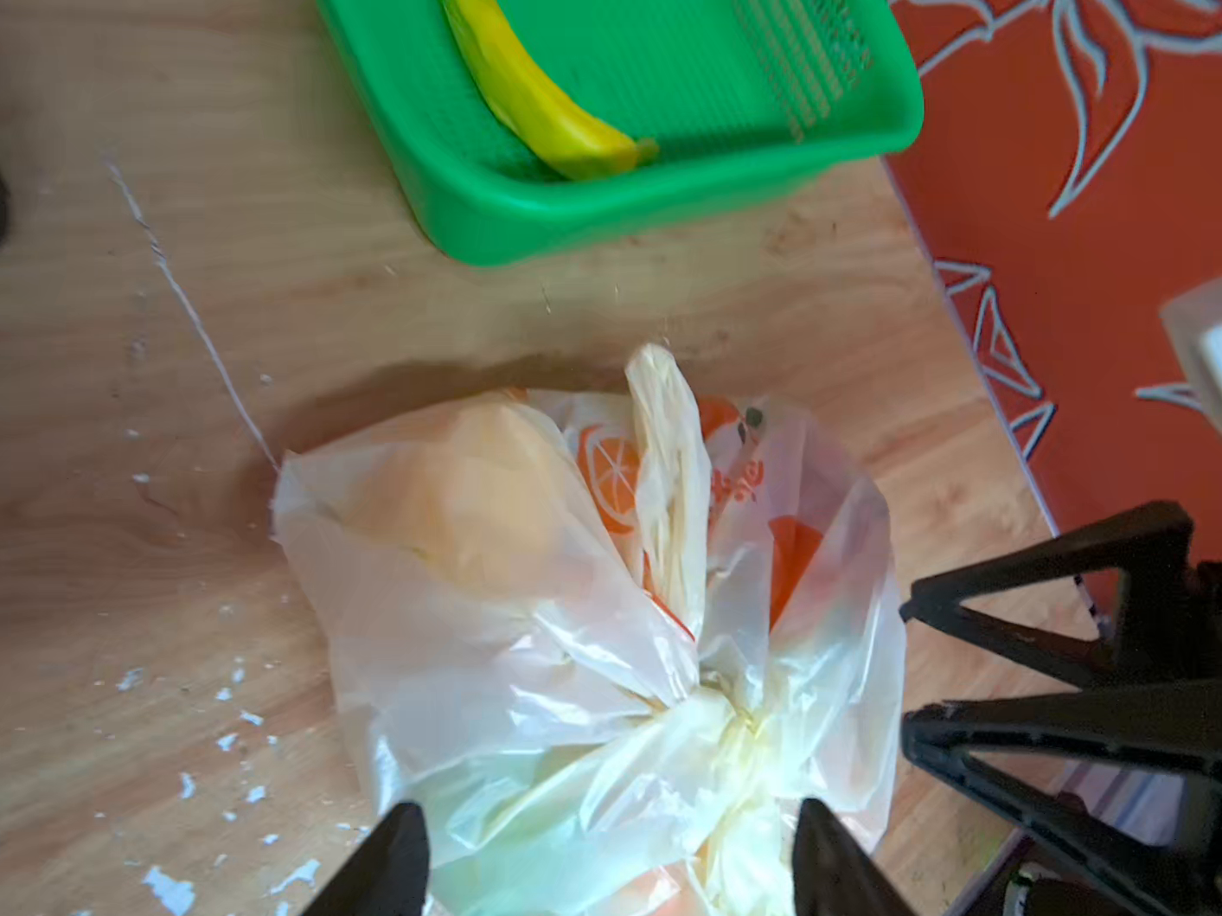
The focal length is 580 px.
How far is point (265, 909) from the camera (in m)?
0.23
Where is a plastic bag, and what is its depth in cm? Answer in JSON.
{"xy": [595, 578], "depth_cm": 20.8}
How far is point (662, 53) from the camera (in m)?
0.43
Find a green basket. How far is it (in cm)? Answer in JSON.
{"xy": [768, 92], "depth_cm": 46.1}
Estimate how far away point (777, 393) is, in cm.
40.6
